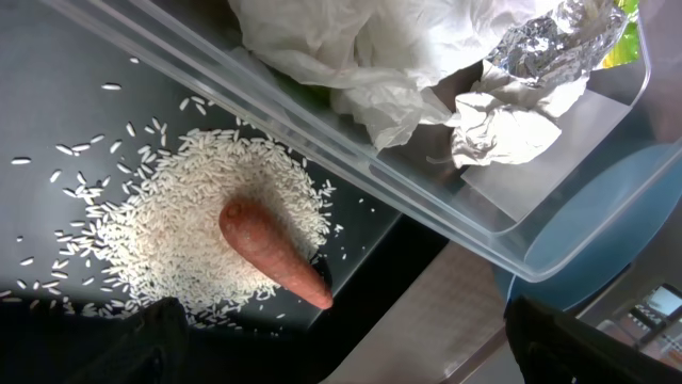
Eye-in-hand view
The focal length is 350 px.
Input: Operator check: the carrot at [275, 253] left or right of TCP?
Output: left
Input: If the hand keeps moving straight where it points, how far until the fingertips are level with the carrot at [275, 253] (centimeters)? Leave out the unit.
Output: 8.8
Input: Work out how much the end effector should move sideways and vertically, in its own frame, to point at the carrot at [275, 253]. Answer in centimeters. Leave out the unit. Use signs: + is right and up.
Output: [-3.7, -4.3]
